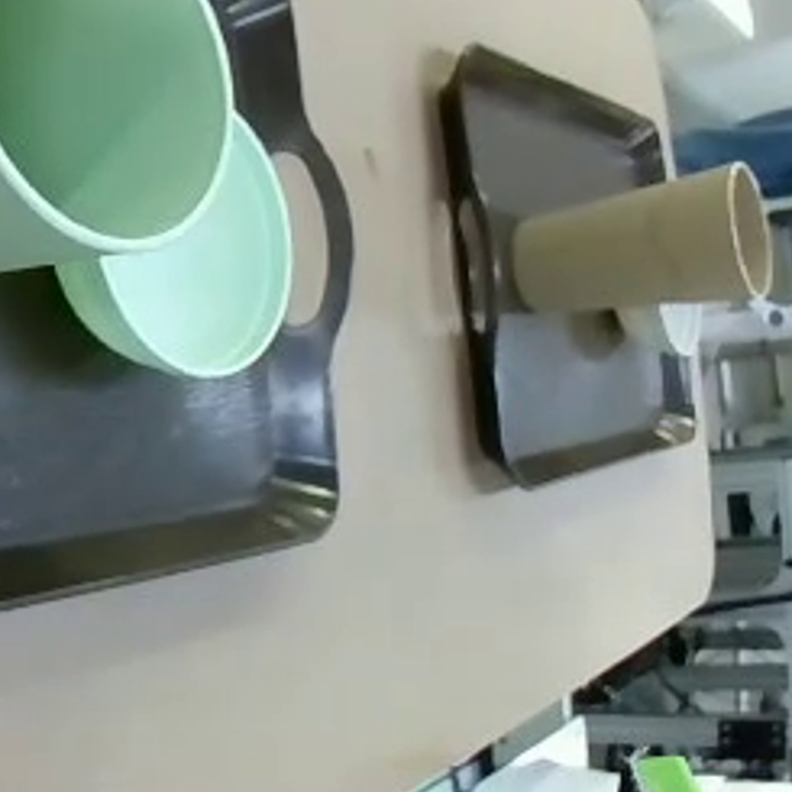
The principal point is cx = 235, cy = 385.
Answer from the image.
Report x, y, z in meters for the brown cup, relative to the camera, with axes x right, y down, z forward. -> (0.273, -0.089, 0.678)
